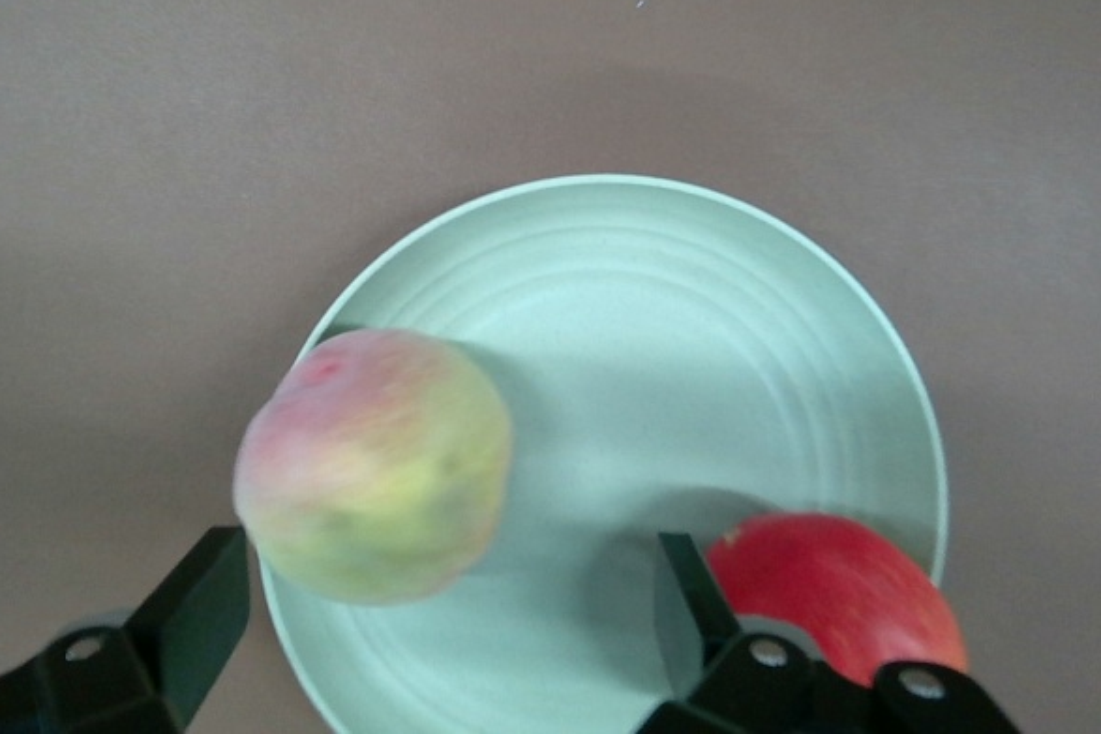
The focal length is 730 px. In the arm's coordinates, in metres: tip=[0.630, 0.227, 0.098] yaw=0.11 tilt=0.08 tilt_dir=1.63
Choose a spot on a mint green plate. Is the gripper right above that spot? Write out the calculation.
Mint green plate: pixel (698, 376)
Spot straight below the gripper: (464, 498)
Error right in the image ≈ 0.081 m
Error up in the image ≈ 0.024 m
Image right, in the arm's axes = (cos(yaw), sin(yaw)) = (cos(0.11), sin(0.11)) = (0.994, 0.110)
Image up, in the arm's axes = (-sin(yaw), cos(yaw)) = (-0.110, 0.994)
Move = error right × image right + error up × image up = 0.081 × (0.994, 0.110) + 0.024 × (-0.110, 0.994) = (0.078, 0.033) m
Target = tip + move = (0.630, 0.227) + (0.078, 0.033) = (0.708, 0.260) m
Distance to move = √(0.078² + 0.033²) = 0.085 m
Lined up (within 0.02 m)? 0.085 ≥ 0.02, so no
